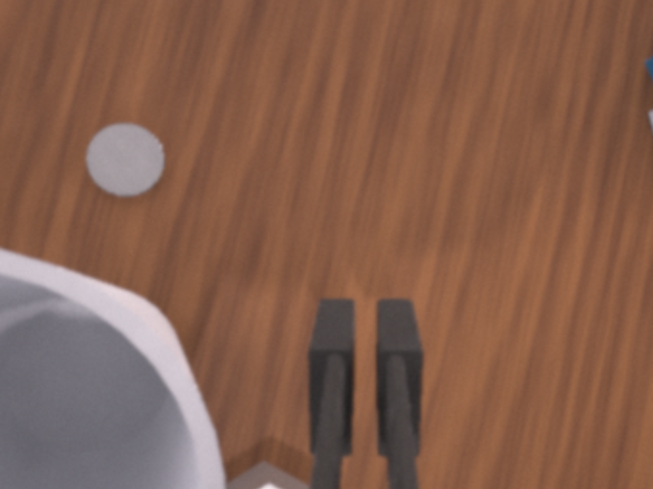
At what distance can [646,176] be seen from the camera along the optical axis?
0.743 feet

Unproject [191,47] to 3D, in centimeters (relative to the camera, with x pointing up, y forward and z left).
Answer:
(6.5, 19.5, 4.4)

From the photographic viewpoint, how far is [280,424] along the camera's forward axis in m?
0.20

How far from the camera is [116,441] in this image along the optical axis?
185mm

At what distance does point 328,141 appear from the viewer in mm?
203

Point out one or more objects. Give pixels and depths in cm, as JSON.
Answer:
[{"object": "coin", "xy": [126, 160], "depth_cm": 18.8}]

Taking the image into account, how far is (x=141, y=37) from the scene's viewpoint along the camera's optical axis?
0.19 metres

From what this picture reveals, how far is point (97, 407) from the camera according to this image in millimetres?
184

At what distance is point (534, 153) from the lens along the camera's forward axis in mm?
217

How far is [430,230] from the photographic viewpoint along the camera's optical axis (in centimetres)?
20.9

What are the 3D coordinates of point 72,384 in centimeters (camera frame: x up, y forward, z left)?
(-4.2, 18.3, 7.7)
